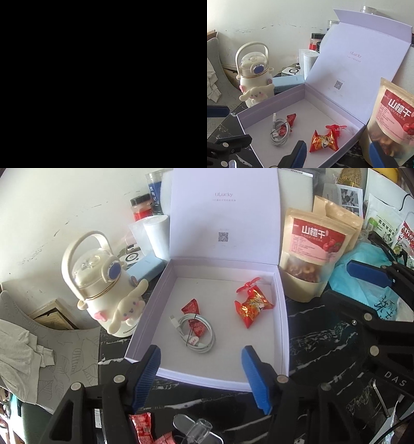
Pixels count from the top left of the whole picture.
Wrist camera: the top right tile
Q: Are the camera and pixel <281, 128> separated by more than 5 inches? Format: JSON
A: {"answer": true}
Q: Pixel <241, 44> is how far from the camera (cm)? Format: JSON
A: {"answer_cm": 77.6}
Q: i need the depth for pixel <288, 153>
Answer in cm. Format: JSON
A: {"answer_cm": 25.5}
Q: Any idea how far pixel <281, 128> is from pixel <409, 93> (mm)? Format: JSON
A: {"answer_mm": 275}
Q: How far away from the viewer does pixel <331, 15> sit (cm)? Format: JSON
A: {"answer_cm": 48.4}
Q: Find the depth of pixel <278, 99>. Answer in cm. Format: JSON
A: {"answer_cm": 35.5}
